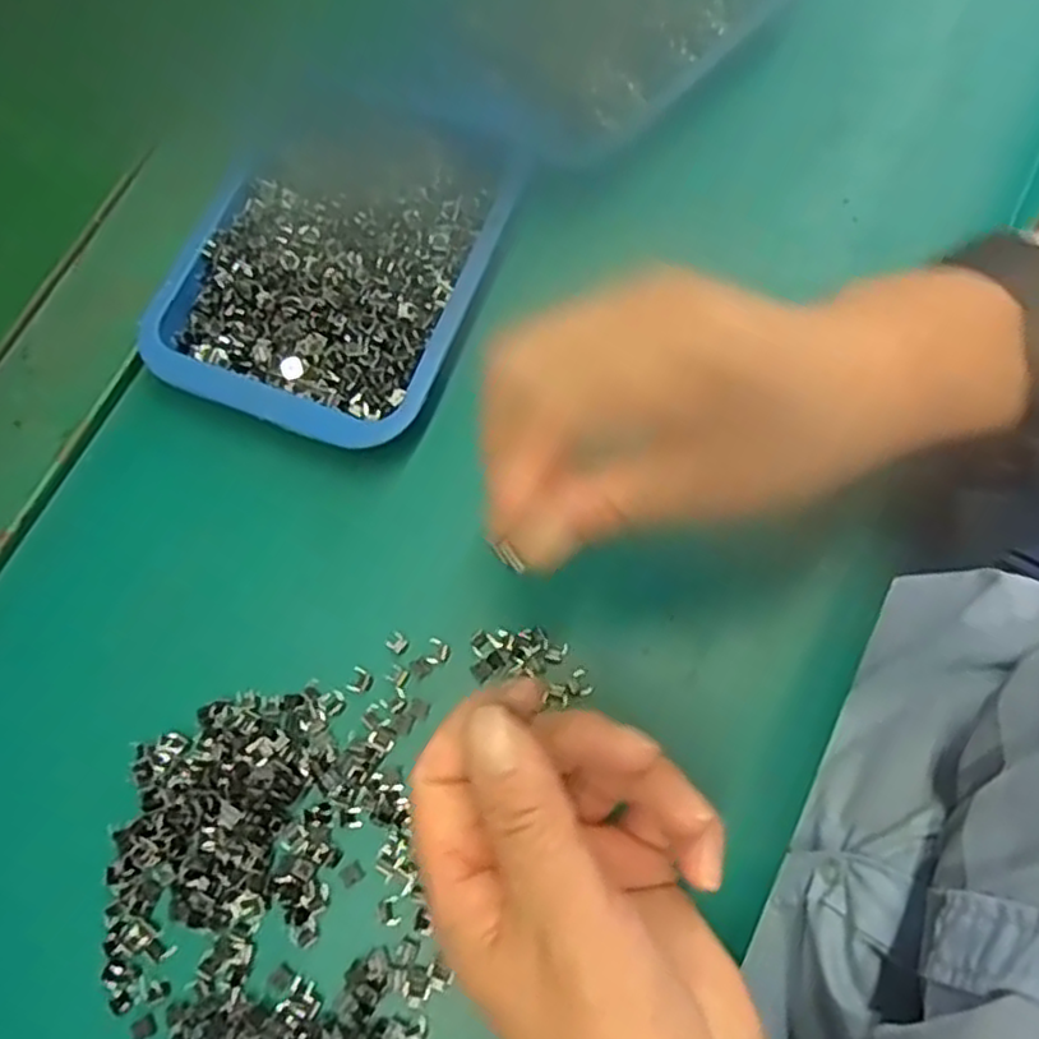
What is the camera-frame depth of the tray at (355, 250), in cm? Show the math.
Edges: (412, 111), (273, 426)
Physical span parallel to the image plane ≈ 13.9 cm
Span in the image = √((412 - 273)² + (426 - 111)²) = 344 px
Focal length ≈ 850 px
Distance from the camera = focal length · physical span / span in the image = 850 · 13.9 / 344 = 34.3 cm
